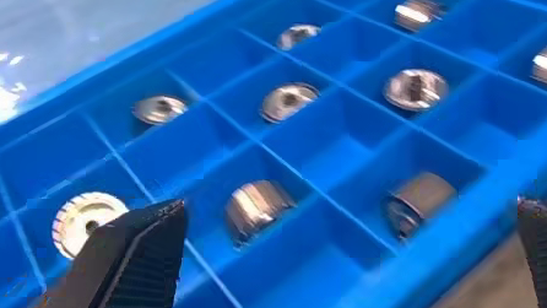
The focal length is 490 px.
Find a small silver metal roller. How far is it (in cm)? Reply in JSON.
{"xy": [422, 195], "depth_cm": 23.2}
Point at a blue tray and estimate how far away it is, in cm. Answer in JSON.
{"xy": [321, 291], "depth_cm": 23.2}
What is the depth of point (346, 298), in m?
0.165
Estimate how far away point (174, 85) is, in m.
0.319
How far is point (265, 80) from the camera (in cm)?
30.7
